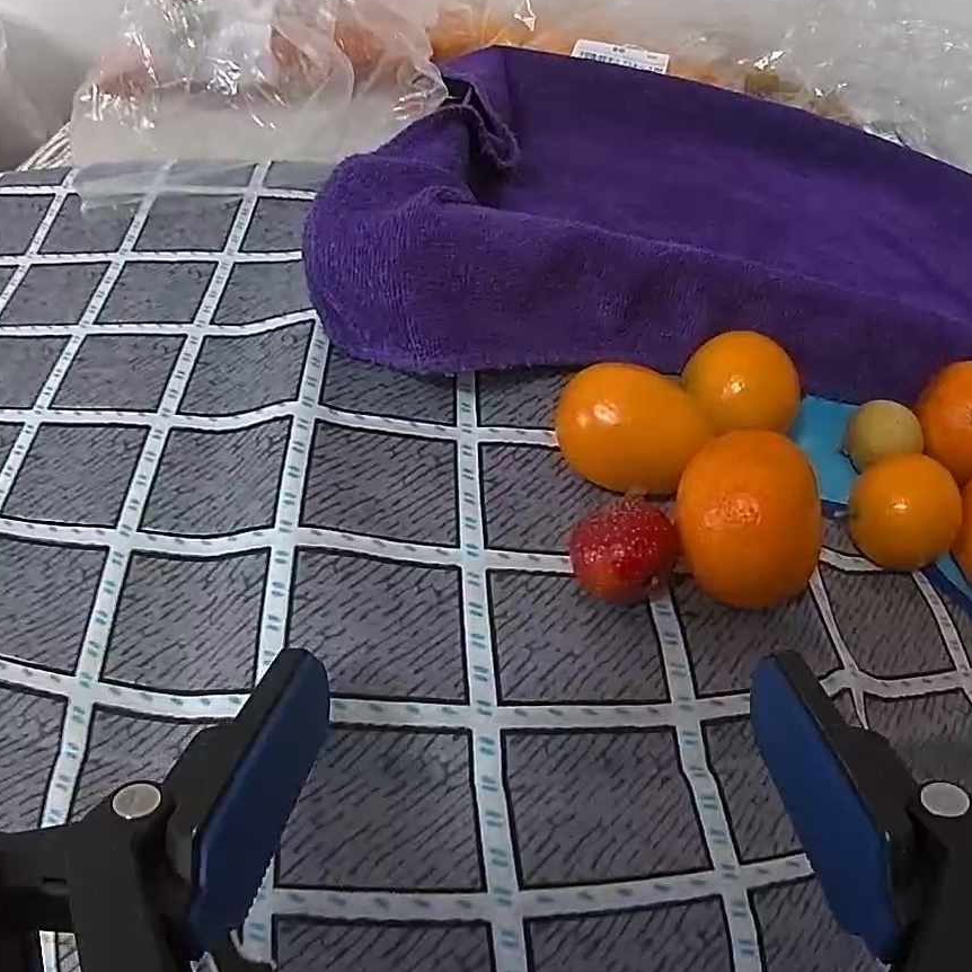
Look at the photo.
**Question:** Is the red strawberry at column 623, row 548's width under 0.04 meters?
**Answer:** Yes

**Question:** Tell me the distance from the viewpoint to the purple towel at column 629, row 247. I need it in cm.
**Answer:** 18.4 centimeters

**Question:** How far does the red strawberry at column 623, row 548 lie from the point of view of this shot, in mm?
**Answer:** 144 millimeters

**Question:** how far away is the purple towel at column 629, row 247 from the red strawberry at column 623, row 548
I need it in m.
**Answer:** 0.089 meters

